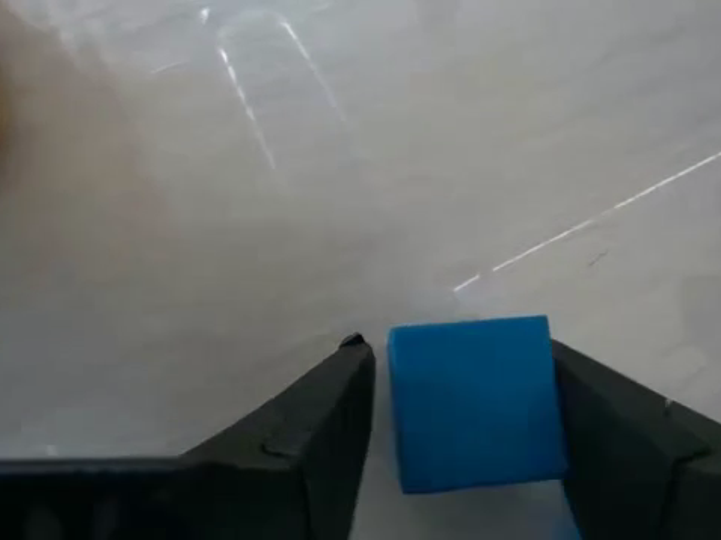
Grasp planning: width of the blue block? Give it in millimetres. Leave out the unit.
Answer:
31
